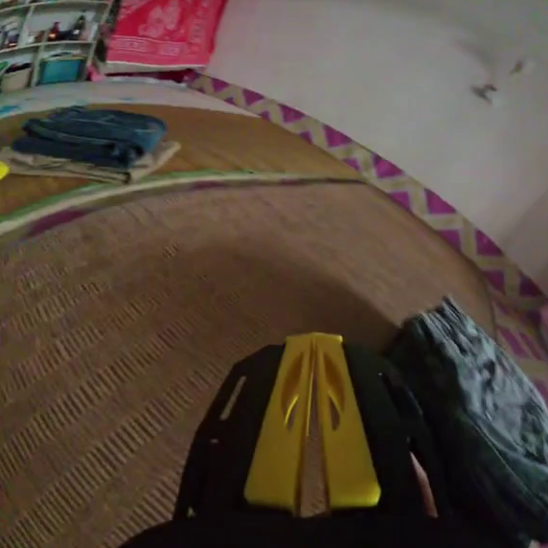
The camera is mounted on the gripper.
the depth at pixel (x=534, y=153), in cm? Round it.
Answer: 119 cm
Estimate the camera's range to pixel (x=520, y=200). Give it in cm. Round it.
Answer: 132 cm
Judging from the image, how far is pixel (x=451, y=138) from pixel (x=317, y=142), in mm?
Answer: 977 mm
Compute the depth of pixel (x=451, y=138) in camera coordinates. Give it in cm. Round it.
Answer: 151 cm
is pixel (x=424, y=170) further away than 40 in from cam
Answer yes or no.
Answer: yes
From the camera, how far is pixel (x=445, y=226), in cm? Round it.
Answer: 165 cm
